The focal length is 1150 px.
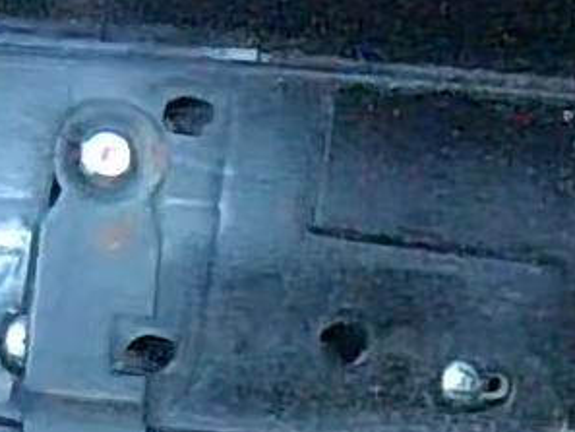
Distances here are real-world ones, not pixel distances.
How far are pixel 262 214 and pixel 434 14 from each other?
6.9 cm

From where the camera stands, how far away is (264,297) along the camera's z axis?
11.36 inches

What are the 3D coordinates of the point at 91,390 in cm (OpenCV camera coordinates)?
(-4.5, 4.1, 26.5)

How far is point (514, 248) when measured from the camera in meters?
0.31

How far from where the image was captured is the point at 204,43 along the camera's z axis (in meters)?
0.28

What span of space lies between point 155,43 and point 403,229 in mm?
80

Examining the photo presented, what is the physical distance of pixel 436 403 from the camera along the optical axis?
30.9 centimetres

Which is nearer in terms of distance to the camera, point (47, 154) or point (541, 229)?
point (47, 154)

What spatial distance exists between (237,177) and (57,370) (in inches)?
2.54

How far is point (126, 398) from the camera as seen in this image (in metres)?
0.27

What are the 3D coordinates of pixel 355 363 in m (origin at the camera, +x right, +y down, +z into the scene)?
(0.016, 0.037, 0.300)

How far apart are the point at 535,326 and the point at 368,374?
0.151ft

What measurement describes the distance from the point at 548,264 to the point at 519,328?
1.8 cm

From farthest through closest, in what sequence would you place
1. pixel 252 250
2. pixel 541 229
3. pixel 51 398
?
pixel 541 229, pixel 252 250, pixel 51 398

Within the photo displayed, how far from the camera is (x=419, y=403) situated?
307mm

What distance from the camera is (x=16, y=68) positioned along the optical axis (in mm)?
262

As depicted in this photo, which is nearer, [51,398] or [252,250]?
[51,398]

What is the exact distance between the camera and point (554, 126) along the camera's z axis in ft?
1.03

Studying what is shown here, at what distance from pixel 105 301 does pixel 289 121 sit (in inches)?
2.52

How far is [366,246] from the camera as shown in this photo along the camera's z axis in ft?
0.99

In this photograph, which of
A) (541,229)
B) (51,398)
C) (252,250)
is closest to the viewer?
(51,398)

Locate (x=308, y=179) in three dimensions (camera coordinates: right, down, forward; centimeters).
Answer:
(0.5, -0.9, 29.3)

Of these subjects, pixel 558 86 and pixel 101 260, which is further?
pixel 558 86
